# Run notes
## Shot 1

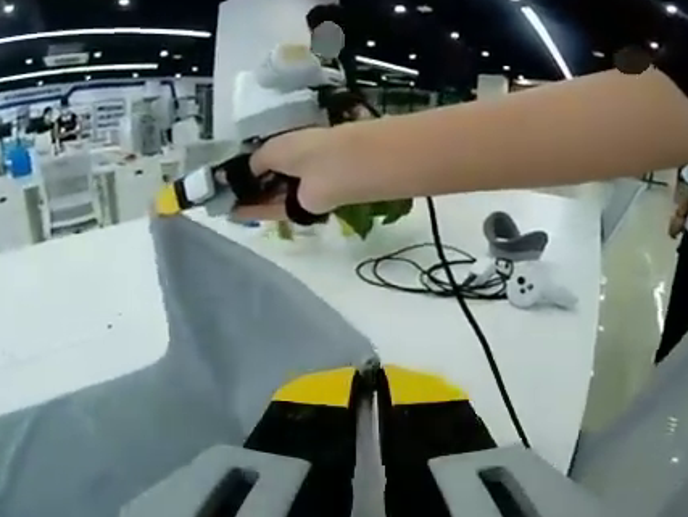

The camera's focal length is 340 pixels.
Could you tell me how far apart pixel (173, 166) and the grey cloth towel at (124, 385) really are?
~2.67 m
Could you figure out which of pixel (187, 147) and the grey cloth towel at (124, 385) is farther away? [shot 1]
Pixel (187, 147) lies farther out.
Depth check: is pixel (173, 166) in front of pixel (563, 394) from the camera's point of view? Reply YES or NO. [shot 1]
NO
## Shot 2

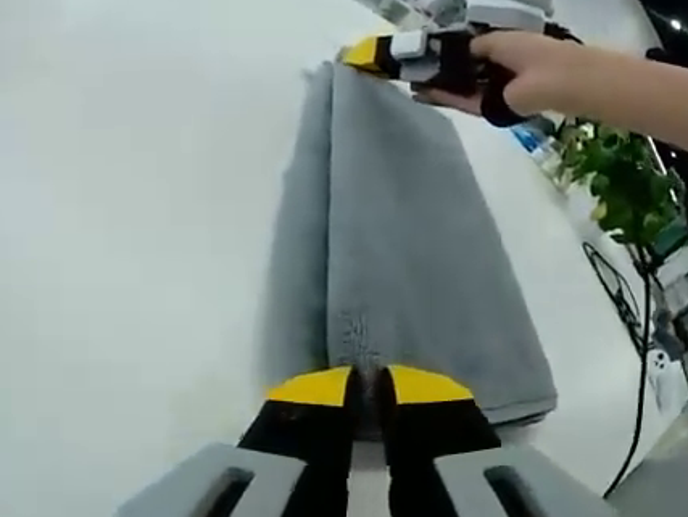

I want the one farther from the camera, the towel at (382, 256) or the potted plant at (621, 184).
I think the potted plant.
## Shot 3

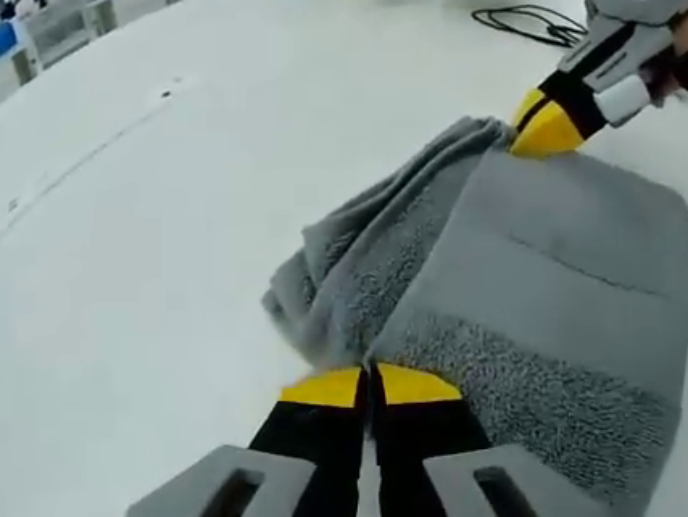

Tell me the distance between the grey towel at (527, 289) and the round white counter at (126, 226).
approx 0.23 m
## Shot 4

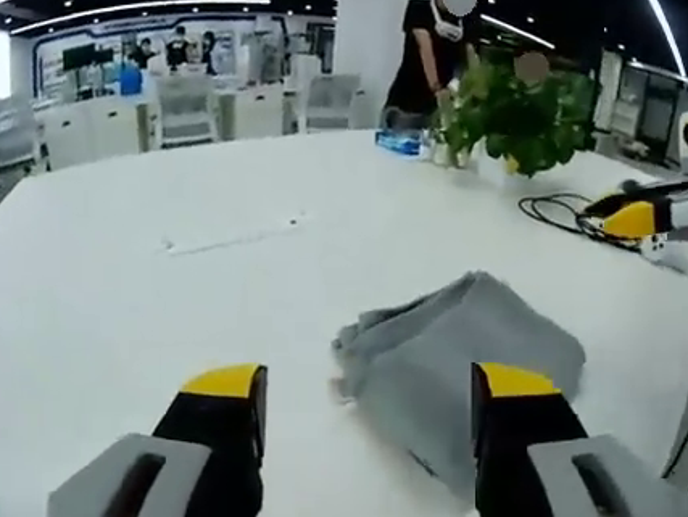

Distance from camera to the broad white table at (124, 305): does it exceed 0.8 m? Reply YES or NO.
NO
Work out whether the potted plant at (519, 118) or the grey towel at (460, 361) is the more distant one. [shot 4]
The potted plant, it's more distant.
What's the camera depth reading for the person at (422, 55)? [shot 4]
That's 1.42 m.
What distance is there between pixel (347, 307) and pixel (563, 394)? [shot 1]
Around 0.36 m, point to point.
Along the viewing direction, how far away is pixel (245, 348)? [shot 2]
Maybe 0.13 m.
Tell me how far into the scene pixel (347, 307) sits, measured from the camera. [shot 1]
It's about 0.56 m away.
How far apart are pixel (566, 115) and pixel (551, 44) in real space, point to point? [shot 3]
Around 0.38 m, point to point.
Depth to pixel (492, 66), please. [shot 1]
Estimated at 4.65 m.
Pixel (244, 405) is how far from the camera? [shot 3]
Somewhere near 0.13 m.
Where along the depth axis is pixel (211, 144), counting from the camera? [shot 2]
Around 0.18 m.
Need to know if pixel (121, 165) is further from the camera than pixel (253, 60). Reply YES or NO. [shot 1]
NO
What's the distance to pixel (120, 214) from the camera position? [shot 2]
0.12 m, roughly.
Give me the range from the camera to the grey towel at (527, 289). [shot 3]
The grey towel at (527, 289) sits about 0.12 m away.
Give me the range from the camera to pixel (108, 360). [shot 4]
Pixel (108, 360) sits about 0.27 m away.
